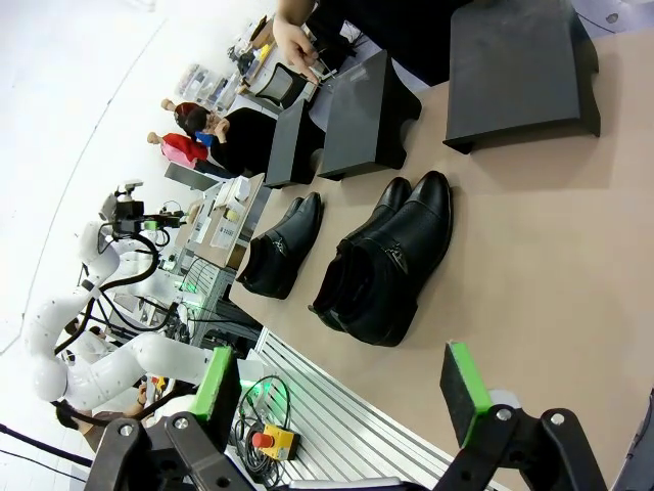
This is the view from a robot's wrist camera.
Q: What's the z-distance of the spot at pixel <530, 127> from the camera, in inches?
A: 14.7 inches or so.
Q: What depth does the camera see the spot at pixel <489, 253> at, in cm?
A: That's 43.3 centimetres.
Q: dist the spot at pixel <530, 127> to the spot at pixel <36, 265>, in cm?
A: Around 555.3 centimetres, point to point.
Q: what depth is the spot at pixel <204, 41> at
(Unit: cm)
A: 533.2 centimetres, roughly.
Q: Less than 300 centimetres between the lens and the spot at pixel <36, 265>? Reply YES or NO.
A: NO
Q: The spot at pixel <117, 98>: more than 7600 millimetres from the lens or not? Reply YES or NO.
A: NO
